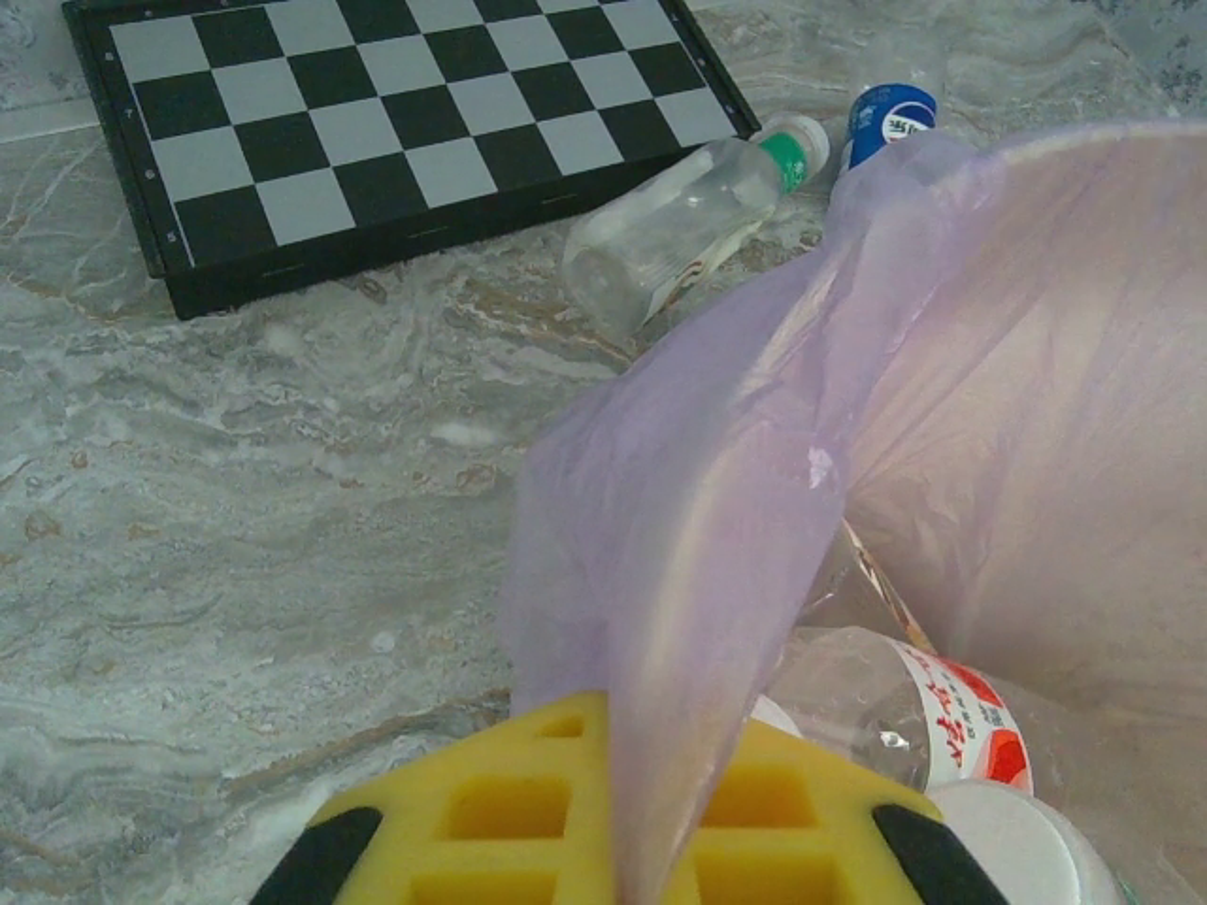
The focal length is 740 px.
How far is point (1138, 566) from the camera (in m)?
0.232
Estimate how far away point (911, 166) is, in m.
0.117
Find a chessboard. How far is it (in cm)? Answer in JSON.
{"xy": [396, 132], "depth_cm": 40.9}
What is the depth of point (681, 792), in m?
0.064
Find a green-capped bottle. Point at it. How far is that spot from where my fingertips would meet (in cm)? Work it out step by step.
Where the fingertips would meet: at (623, 732), depth ≈ 9.3 cm
Green-capped bottle: at (679, 227), depth ≈ 41.6 cm
Forward = object depth − fingertip depth = 41.6 − 9.3 = 32.3 cm
Right of the fingertips ≈ 3.6 cm
Down from the fingertips ≈ -16.2 cm
Total distance = √(forward² + right² + down²) = √(32.3² + 3.6² + (-16.2)²) = 36.3 cm
